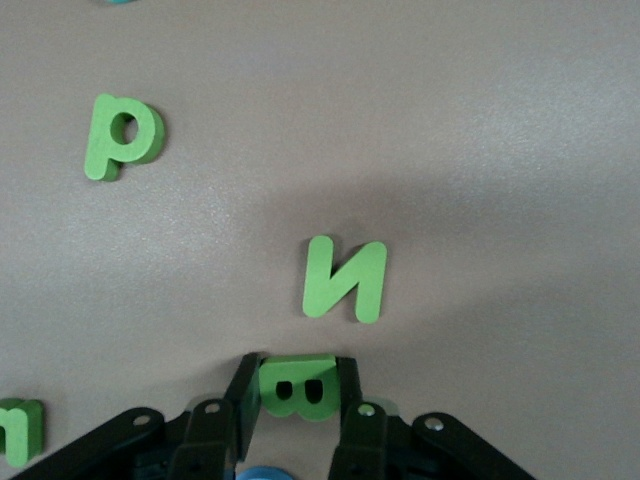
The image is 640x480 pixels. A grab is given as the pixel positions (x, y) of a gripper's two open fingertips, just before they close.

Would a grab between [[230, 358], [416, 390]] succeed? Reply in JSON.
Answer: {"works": false, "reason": "misses"}

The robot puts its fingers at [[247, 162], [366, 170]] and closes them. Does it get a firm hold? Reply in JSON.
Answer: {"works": false, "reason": "misses"}

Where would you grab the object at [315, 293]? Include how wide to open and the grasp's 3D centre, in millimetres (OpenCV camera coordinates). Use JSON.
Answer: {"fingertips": [[278, 275], [409, 282]], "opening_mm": 52, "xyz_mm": [8, 14, 154]}

